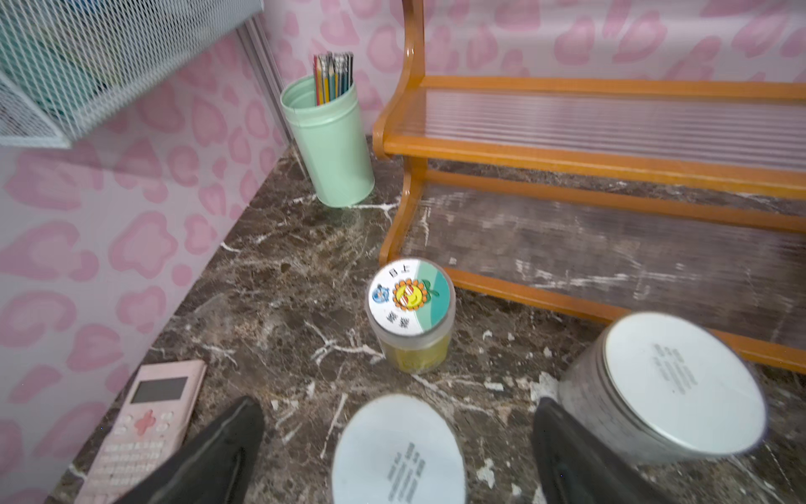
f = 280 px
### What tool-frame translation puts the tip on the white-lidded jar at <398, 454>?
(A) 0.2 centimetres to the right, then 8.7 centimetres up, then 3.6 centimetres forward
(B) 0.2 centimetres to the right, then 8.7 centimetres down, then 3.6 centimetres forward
(B)

